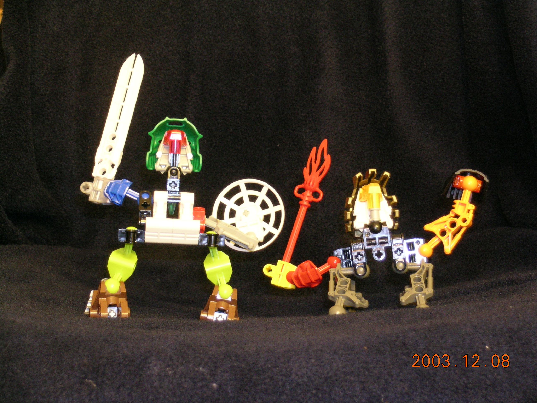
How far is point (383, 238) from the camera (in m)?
0.755
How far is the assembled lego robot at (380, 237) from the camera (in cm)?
78.5
